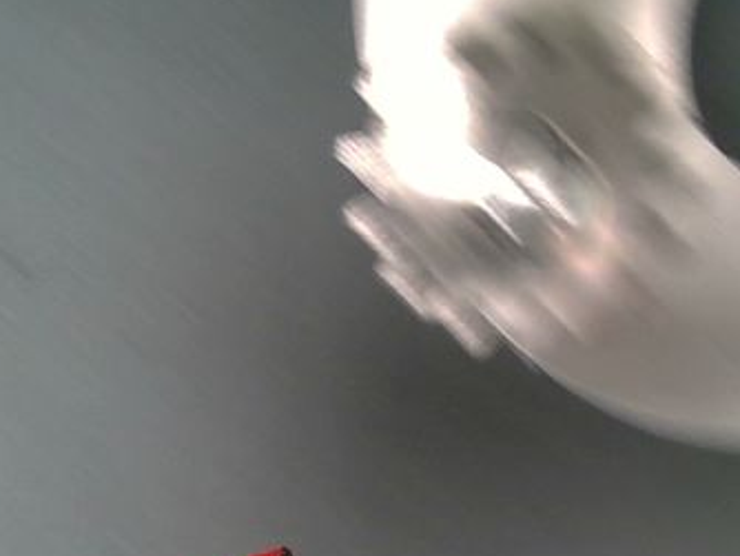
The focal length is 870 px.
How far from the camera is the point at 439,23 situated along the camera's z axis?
0.409ft

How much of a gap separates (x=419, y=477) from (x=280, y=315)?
0.125 feet

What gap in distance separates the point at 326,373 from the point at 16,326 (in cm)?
5.1

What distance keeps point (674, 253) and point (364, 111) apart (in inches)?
2.05

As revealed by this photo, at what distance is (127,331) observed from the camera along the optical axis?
146 millimetres

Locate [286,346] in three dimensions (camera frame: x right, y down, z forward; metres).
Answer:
(-0.014, 0.012, 0.146)

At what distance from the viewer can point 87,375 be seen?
148mm

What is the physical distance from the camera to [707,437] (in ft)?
0.466

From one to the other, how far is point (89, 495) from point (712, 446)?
11.1cm

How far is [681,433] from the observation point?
0.146 m

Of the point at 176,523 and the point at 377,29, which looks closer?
the point at 377,29

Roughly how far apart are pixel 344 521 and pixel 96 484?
0.146 ft

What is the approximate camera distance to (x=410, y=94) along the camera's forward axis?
0.128 m

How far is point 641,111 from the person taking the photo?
0.418ft

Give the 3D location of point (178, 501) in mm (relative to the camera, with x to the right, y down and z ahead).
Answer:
(-34, 40, 154)

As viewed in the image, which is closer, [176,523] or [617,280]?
[617,280]

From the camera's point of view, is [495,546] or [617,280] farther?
[495,546]

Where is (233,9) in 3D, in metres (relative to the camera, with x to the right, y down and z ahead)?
(-0.019, -0.038, 0.132)

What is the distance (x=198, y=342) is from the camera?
0.146 metres

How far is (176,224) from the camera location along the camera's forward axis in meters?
0.141
